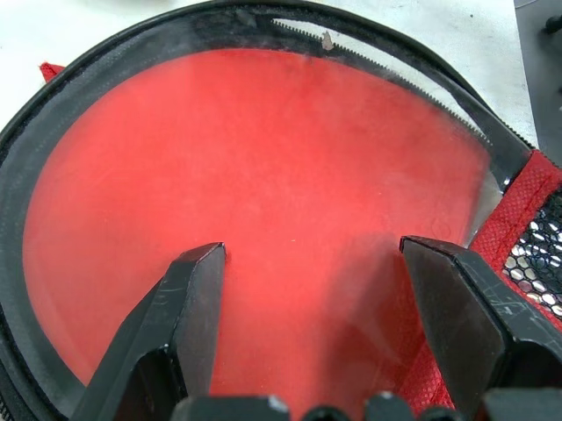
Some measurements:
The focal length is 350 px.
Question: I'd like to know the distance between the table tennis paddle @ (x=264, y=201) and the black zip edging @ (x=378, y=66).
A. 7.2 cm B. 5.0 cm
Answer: A

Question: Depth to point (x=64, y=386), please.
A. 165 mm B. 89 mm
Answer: B

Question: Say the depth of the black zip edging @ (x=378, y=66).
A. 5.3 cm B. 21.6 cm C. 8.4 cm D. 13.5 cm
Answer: D

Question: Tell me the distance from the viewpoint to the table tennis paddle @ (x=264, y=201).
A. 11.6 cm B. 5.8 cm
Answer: A

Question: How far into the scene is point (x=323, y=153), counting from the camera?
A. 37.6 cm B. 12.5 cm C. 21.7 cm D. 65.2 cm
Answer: B

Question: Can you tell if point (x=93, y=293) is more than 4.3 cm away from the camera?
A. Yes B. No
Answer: A

